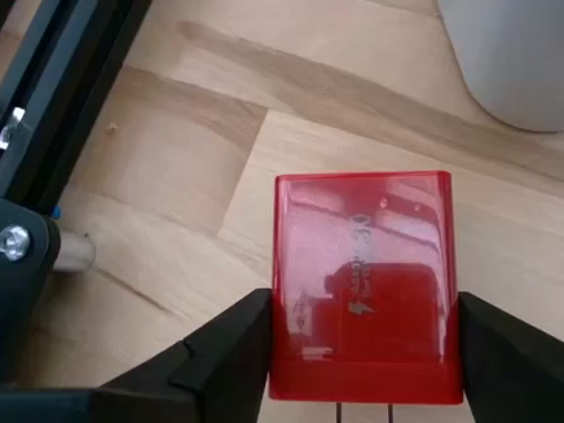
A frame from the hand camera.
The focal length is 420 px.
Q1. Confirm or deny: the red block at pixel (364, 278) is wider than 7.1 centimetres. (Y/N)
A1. N

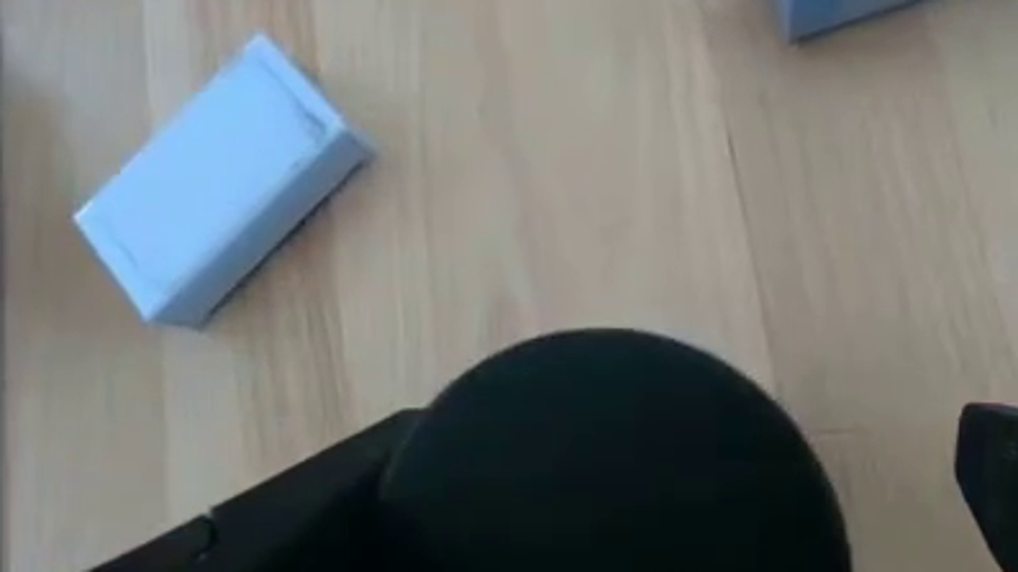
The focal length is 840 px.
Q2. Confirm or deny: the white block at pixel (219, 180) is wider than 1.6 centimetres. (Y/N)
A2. Y

